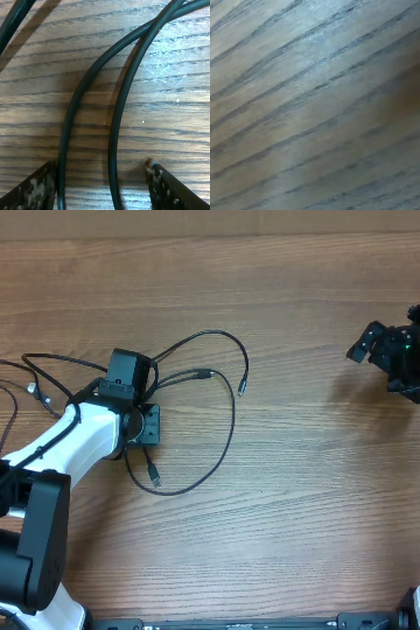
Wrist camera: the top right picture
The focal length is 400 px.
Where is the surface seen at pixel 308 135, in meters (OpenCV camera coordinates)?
(-0.003, 0.011, 0.153)

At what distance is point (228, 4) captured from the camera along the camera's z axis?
0.148 metres

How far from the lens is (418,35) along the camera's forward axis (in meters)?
0.141

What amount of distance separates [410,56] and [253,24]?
2.15 inches

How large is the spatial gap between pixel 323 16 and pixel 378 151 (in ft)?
0.168

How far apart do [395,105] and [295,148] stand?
0.126ft

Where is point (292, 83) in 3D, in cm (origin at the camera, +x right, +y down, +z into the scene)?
(-0.9, -0.8, 15.0)

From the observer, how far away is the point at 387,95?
5.76 inches

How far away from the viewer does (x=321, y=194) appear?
0.156 meters

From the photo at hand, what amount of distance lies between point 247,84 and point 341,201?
2.24 inches

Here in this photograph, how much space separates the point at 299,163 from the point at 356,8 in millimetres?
59

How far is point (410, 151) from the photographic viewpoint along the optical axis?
148mm

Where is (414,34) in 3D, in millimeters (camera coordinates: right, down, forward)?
(31, -23, 142)

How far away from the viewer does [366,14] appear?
142 mm

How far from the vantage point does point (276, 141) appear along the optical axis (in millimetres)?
155

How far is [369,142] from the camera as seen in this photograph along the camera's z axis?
15.0cm

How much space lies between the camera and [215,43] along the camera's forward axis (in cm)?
15.2
